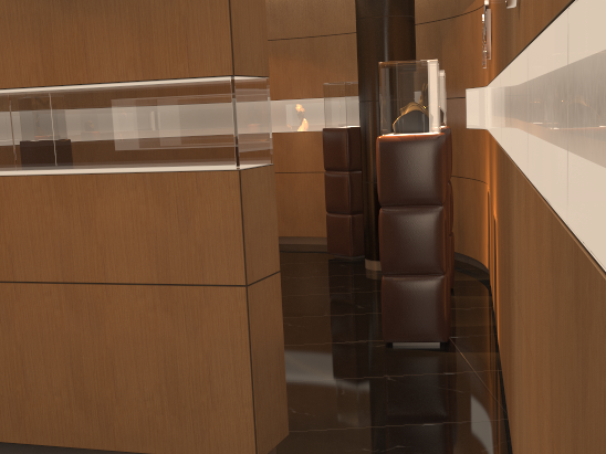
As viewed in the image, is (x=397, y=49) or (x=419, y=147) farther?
(x=397, y=49)

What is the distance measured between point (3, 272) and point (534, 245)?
2.97m

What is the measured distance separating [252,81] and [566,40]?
274 centimetres

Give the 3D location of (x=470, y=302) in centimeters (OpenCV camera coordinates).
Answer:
(146, 65, 848)

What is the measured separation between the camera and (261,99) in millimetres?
4564

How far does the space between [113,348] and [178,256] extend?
0.59 m

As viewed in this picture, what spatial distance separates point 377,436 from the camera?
16.6 ft

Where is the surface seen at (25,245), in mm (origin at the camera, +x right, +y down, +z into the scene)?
(-1330, 93, 4755)

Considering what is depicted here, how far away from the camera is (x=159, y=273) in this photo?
453 centimetres

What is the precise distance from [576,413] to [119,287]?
10.6 feet

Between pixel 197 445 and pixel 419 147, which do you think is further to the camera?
pixel 419 147

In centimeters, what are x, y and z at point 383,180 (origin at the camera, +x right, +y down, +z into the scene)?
(56, -32, 683)

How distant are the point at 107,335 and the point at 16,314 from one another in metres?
0.51

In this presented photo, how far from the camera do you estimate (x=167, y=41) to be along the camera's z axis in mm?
4364

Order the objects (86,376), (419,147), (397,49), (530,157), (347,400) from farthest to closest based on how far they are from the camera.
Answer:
(397,49) → (419,147) → (347,400) → (86,376) → (530,157)

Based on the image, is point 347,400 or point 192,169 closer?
point 192,169

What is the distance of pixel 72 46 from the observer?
453cm

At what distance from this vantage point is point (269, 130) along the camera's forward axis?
4.65 meters

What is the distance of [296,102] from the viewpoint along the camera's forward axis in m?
12.5

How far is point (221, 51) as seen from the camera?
428cm

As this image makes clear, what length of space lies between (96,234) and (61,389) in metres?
0.81

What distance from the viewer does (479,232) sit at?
9.97 meters

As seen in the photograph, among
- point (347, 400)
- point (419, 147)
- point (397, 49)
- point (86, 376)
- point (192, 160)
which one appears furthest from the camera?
point (397, 49)
